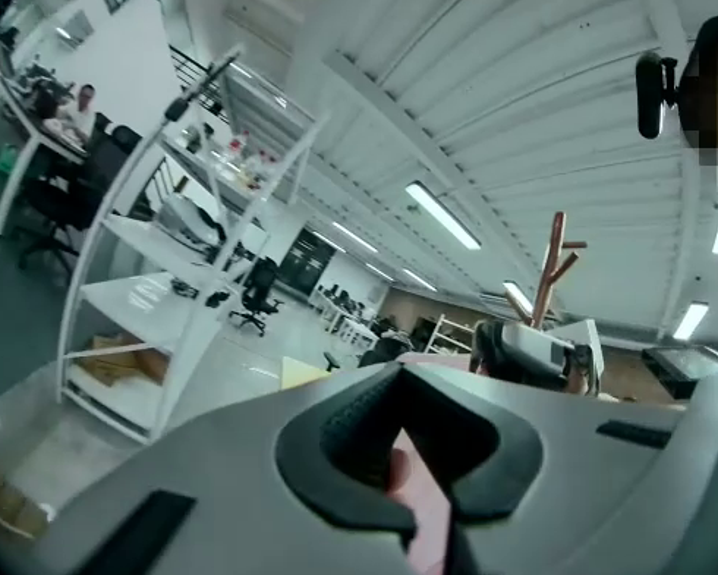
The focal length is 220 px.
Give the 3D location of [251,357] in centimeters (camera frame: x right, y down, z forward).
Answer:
(-140.1, 90.9, 281.4)

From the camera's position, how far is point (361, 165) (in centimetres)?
285.9

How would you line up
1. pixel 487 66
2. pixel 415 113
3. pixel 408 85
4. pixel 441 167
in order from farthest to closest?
pixel 441 167
pixel 415 113
pixel 408 85
pixel 487 66

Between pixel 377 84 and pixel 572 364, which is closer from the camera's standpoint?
pixel 572 364

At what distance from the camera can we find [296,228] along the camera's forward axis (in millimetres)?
4740

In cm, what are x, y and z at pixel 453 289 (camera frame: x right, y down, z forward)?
(207.2, 8.0, 461.4)

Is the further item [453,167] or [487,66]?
[453,167]

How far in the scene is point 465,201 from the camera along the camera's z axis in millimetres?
2109

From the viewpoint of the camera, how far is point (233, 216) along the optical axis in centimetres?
251.6

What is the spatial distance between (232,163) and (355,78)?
1353mm

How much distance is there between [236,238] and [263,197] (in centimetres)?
20.5

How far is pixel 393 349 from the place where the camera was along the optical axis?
1719 millimetres

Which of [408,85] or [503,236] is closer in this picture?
[408,85]

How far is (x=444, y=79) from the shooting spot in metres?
1.110

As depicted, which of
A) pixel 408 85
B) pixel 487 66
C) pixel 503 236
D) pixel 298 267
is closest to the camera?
pixel 487 66

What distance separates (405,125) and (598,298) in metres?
4.015

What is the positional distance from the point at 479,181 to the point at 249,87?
7.009 ft

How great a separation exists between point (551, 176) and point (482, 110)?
2.769ft

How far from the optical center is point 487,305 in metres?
4.307

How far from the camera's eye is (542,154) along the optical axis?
3.872 feet

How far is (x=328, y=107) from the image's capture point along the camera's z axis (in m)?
2.025

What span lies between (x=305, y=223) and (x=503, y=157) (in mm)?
4084

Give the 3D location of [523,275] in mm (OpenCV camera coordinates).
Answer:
(2511, -138, 2827)
